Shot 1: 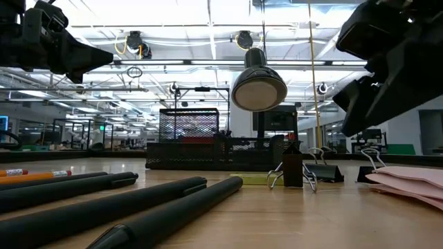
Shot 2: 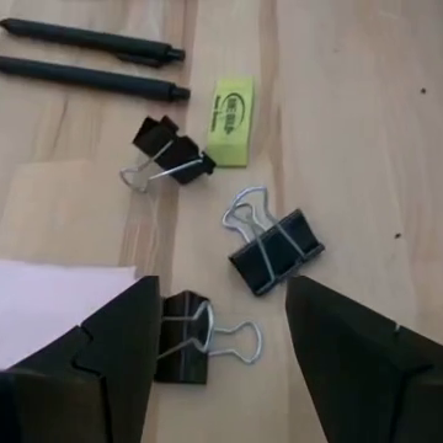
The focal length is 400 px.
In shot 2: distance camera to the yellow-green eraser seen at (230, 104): 7.8 inches
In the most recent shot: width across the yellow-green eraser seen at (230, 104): 0.8 inches
